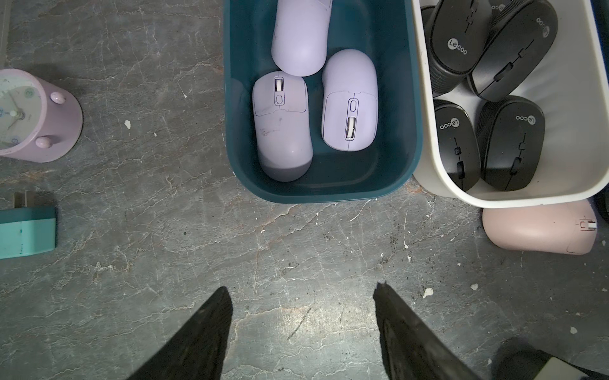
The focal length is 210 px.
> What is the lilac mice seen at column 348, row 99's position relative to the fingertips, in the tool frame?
1.7 inches to the right, 2.4 inches up and 6.3 inches forward
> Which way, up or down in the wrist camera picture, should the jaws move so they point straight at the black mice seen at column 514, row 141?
up
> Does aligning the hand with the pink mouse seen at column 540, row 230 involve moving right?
yes
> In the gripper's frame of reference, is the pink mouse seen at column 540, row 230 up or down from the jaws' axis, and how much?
1.7 inches down
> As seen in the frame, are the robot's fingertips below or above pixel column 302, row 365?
above
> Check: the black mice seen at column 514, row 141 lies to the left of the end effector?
no
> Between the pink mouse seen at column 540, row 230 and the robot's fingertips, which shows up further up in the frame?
the pink mouse seen at column 540, row 230
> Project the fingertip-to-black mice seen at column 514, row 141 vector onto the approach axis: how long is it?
5.8 inches
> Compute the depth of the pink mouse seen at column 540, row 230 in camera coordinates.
8.1 inches
